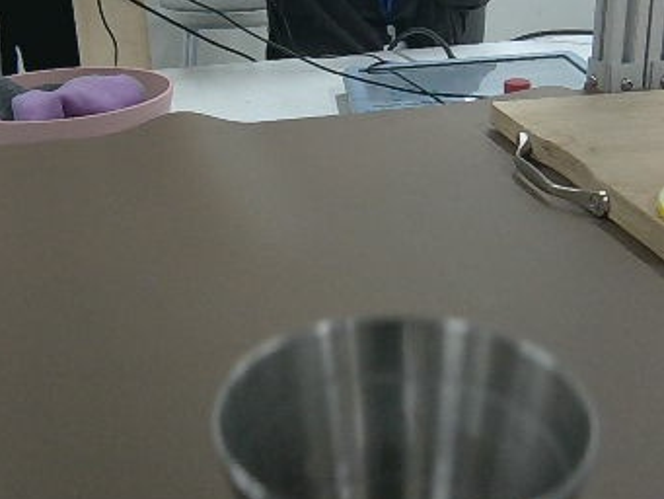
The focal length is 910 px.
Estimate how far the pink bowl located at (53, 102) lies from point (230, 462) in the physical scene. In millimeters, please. 678 mm
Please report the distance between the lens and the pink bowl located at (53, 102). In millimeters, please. 742 mm
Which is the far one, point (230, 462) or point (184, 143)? point (184, 143)
